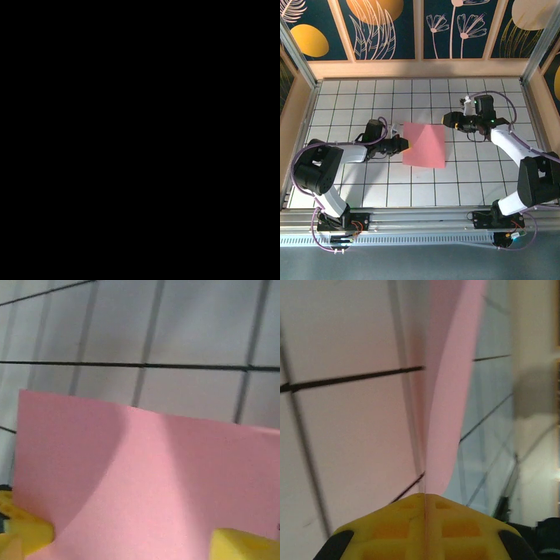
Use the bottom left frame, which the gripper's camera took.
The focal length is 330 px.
To center on the sheet at 157,489, the arm must translate right.
Looking down the gripper's axis, the fingertips are behind the sheet at 157,489 by 10 cm.
